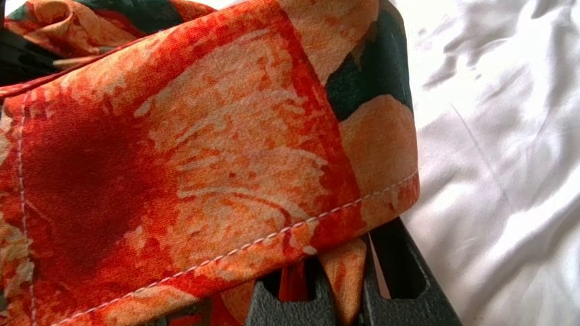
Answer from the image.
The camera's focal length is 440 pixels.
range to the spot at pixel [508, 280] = 25.1 cm
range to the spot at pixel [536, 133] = 30.3 cm
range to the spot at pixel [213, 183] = 9.2 cm
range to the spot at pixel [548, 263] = 25.3 cm
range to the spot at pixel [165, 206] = 9.2 cm
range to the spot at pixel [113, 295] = 9.0 cm
